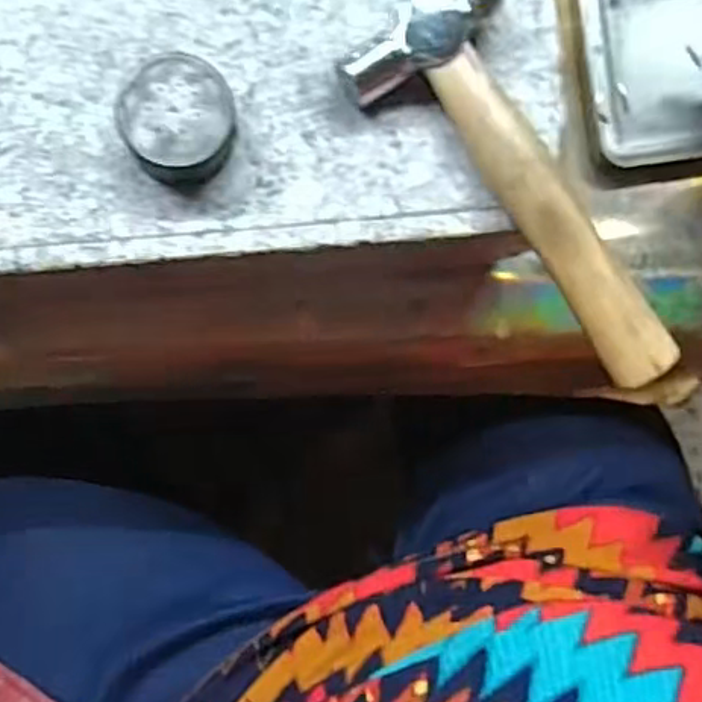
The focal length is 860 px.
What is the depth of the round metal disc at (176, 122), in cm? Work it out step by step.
Edges: (178, 52), (178, 191)
True span ≈ 4.7 cm
Apparent span = 191 - 52 = 139 px
Distance from the camera = focal length * true span / apparent span = 860 * 4.7 / 139 = 29.1 cm
